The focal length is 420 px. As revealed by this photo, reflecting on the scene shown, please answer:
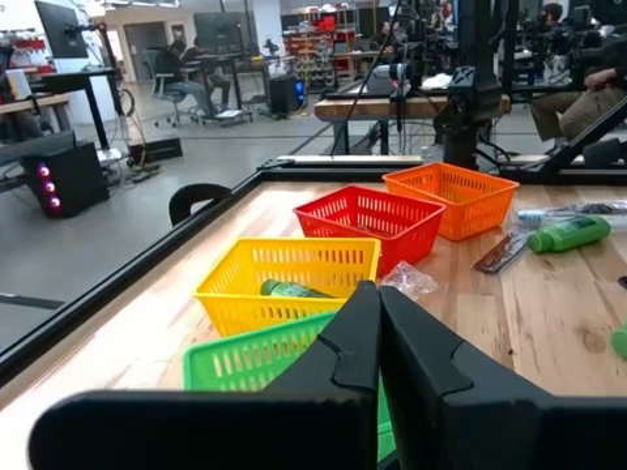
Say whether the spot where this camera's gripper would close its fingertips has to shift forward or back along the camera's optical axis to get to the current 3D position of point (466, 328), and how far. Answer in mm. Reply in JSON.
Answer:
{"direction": "forward", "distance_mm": 282}

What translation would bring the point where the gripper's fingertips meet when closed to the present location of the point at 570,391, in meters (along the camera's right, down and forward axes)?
(0.181, 0.100, 0.202)

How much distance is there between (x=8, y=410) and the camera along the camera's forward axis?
361 mm

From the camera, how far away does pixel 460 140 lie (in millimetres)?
694

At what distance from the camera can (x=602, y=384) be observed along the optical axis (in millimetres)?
312

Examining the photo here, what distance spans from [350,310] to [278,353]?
0.246 metres

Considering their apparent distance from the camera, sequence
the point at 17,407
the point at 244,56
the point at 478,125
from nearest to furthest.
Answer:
the point at 17,407
the point at 478,125
the point at 244,56

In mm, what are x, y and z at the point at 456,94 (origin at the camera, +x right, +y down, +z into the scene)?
(227, -222, 659)

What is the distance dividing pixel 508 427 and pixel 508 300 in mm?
427

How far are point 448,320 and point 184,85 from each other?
4531 mm

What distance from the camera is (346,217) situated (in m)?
0.616

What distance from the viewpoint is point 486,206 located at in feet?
1.799

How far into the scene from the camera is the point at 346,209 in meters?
0.616

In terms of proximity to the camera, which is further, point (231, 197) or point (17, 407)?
point (231, 197)

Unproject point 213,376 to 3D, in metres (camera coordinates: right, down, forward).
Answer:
(-0.072, 0.103, 0.309)

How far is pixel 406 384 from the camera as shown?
0.072 metres

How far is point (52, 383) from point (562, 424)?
449 mm

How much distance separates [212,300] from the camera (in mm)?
378

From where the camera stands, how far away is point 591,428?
33 millimetres

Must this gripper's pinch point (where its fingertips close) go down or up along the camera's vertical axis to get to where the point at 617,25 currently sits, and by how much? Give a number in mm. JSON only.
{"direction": "up", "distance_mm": 254}

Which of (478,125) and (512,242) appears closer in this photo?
(512,242)

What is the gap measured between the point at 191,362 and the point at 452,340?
0.844 ft

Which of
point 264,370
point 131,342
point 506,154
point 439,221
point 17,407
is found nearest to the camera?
point 264,370

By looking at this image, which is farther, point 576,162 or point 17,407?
point 576,162

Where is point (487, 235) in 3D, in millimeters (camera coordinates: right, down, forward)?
(235, 1, 557)

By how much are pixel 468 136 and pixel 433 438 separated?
0.700 meters

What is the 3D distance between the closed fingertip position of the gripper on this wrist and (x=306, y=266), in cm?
35.5
